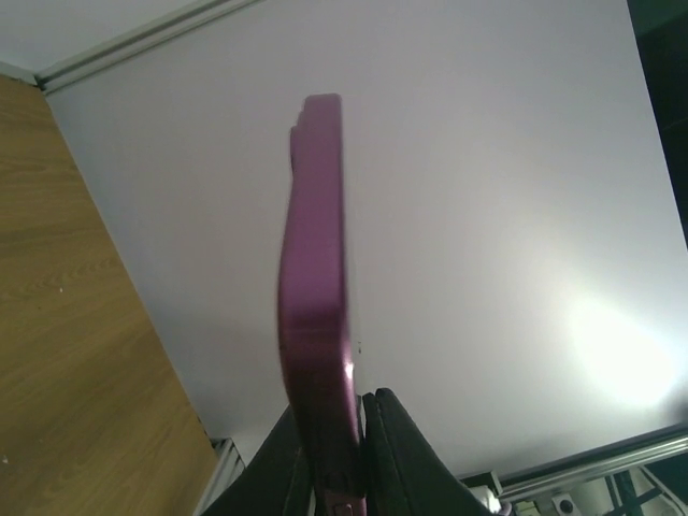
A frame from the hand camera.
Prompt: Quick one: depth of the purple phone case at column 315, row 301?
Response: 5.5 cm

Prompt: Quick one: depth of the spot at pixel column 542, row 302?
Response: 76.6 cm

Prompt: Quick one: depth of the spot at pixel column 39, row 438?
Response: 45.0 cm

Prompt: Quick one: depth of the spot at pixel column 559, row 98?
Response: 69.9 cm

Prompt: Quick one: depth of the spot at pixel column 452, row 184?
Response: 73.1 cm

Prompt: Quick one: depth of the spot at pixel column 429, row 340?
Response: 78.6 cm

